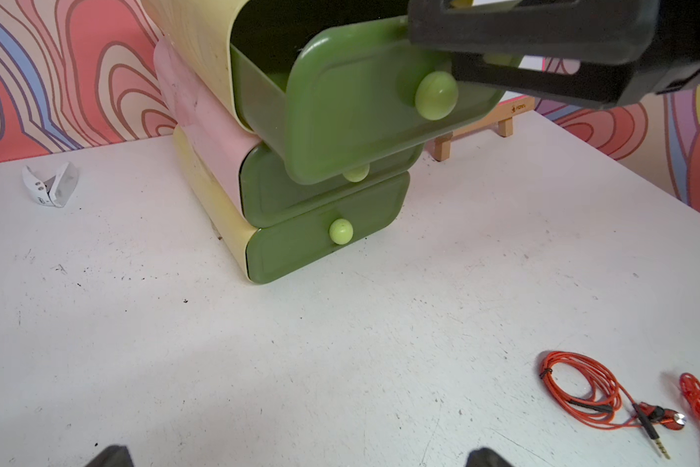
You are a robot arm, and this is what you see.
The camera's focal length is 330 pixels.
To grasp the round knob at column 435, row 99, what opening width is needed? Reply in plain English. 2.4 cm
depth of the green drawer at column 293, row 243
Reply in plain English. I'd say 31.2 cm.
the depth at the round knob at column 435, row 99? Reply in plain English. 18.6 cm from the camera.
